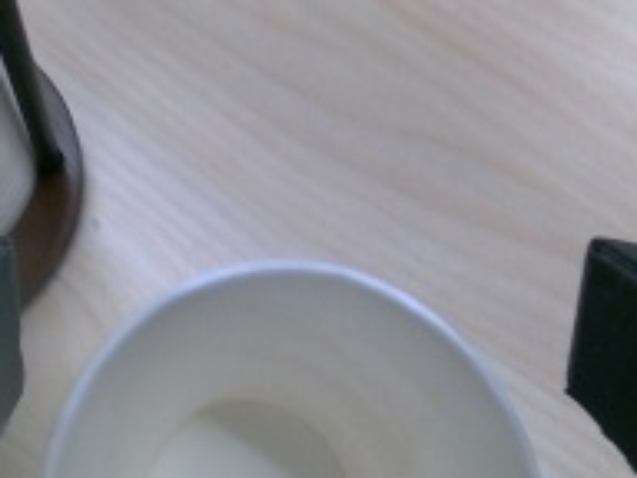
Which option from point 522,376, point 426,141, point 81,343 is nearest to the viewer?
point 81,343

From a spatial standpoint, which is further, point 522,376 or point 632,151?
point 632,151

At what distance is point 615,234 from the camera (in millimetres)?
235

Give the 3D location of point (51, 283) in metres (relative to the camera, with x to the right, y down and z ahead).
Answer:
(-0.075, 0.013, 0.196)

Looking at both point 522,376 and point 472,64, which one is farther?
point 472,64

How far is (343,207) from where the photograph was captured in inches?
8.69

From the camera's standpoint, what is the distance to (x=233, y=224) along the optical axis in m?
0.212

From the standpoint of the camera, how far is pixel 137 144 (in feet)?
0.707

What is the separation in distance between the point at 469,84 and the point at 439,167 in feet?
0.109

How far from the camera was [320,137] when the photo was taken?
0.227 metres

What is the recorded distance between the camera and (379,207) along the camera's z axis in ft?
0.731

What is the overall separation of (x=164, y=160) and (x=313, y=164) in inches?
1.80

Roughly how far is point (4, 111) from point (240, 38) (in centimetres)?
9.7

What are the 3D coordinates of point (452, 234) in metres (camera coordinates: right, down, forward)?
(0.040, -0.002, 0.224)

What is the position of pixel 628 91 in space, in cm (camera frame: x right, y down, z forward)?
(10.3, -5.0, 25.4)

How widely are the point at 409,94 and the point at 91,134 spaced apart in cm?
10.3

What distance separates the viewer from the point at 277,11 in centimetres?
24.0

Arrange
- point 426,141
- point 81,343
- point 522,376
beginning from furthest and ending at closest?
point 426,141
point 522,376
point 81,343

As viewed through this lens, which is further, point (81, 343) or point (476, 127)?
point (476, 127)

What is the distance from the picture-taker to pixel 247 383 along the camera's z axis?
0.634ft

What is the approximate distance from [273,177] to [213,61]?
45mm

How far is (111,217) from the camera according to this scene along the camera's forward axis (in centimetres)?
20.6

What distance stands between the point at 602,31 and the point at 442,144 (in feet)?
0.252
